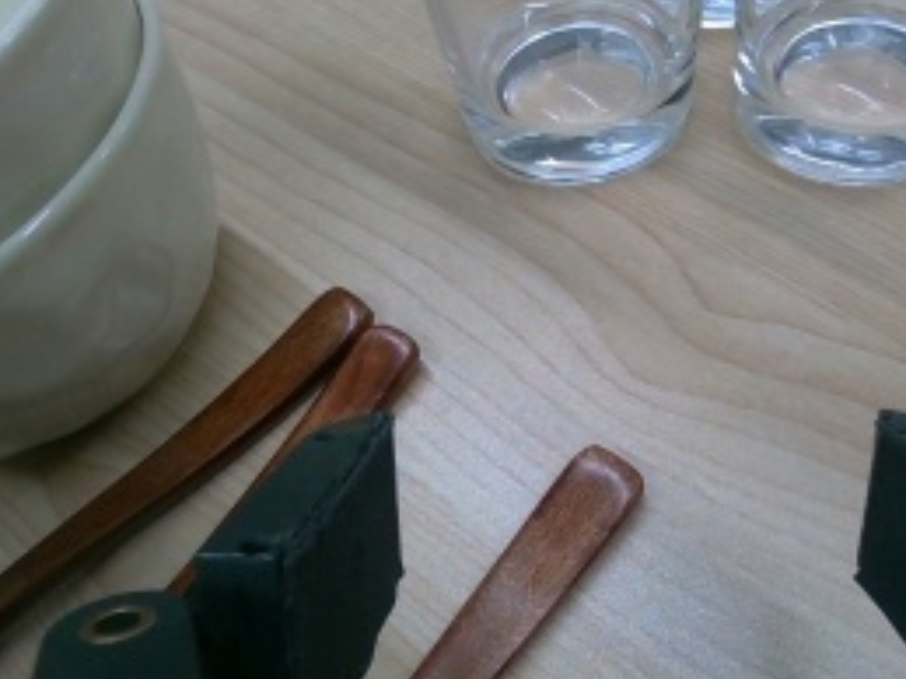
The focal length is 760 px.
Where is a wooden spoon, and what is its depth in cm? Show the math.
Pixel: (592, 495)
Edges: (444, 632), (496, 673)
Size in pixels = sqrt((496 - 444)**2 + (673 - 632)**2) = 66 px
Actual size ~ 1.2 cm
Depth = focal length * actual size / size in pixels = 760 * 1.2 / 66 = 13.8 cm
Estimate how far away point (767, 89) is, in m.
0.184
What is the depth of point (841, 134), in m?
0.180
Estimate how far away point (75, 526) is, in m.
0.157
